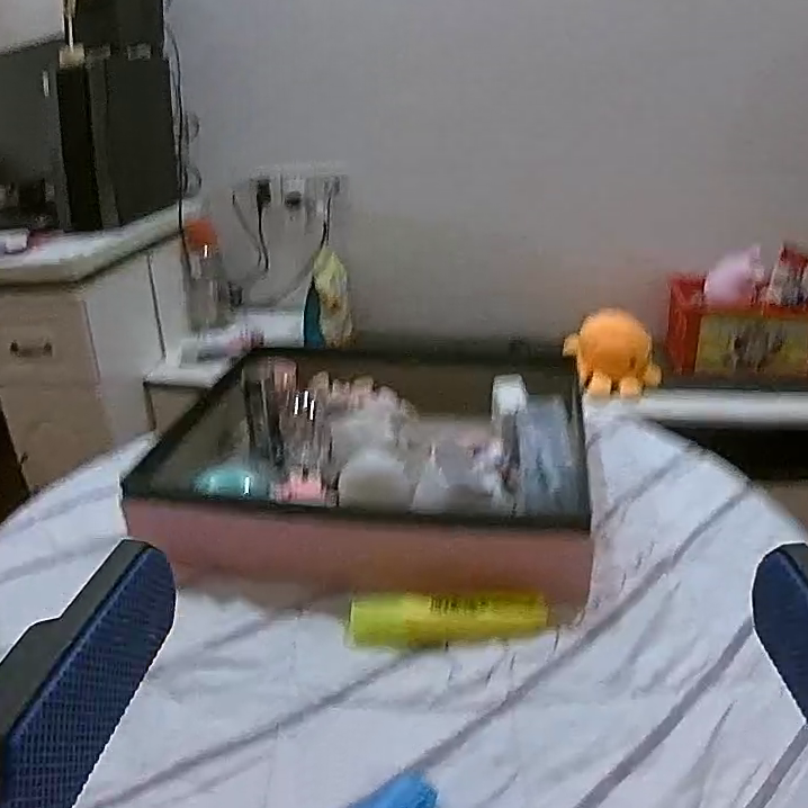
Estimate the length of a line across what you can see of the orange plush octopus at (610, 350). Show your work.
True size ~ 18.0 cm
Endpoints: (591, 315), (636, 397)
Size in pixels = sqrt((636 - 591)**2 + (397 - 315)**2) = 94 px
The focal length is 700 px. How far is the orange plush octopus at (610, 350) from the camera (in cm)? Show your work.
Depth = focal length * true size / size in pixels = 700 * 18.0 / 94 = 134.0 cm
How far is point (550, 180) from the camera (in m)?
1.482
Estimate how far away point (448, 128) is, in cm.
146.5
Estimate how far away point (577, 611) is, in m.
0.356
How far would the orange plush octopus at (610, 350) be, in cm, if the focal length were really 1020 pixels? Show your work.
Depth = focal length * true size / size in pixels = 1020 * 18.0 / 94 = 195.3 cm
